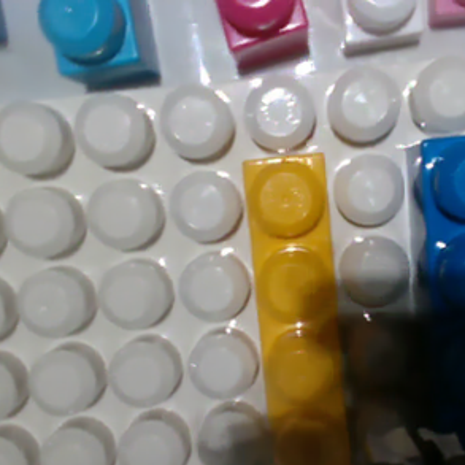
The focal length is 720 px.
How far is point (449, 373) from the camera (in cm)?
24.7
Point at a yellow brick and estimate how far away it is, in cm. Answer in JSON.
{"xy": [286, 180], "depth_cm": 26.1}
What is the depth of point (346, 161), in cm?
28.4
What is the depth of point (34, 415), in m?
0.300
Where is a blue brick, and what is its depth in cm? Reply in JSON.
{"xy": [96, 30], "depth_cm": 25.0}
